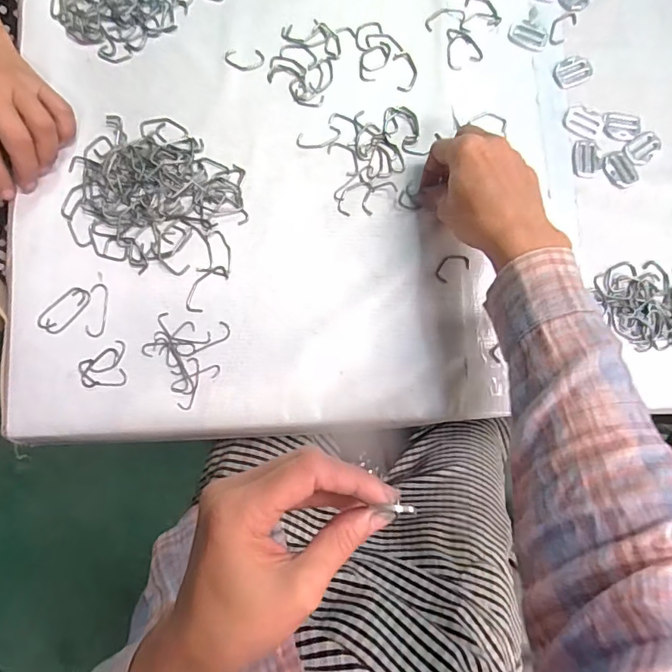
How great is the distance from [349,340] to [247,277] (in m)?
0.098

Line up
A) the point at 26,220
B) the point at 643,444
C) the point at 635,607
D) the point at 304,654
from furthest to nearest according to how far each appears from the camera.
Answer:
the point at 26,220 > the point at 304,654 > the point at 643,444 > the point at 635,607

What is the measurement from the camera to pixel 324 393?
37.7 cm

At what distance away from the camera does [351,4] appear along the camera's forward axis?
0.416 m

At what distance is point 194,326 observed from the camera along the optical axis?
37.6 cm

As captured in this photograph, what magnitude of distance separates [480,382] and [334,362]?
12.2 centimetres

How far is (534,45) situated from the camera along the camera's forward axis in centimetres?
42.2

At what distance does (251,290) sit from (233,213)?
68 millimetres

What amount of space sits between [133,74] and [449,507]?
1.709 feet

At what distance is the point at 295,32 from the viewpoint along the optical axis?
412mm

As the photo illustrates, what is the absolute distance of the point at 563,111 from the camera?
16.36 inches

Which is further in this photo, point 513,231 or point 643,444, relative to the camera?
point 513,231

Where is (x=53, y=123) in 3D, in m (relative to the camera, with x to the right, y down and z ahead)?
(-0.219, -0.165, 0.360)

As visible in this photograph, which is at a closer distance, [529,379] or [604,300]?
[529,379]

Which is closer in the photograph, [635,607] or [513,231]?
[635,607]

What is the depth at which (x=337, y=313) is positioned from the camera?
1.256 feet

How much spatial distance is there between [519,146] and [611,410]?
0.263 meters

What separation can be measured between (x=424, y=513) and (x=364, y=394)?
20.5cm

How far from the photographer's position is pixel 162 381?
1.214 feet

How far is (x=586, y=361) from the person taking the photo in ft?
0.837

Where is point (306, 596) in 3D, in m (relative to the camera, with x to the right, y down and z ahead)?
(-0.013, 0.116, 0.207)

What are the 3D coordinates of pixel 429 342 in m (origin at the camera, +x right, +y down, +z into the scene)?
(0.077, 0.005, 0.383)

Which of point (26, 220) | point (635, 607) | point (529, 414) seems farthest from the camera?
point (26, 220)
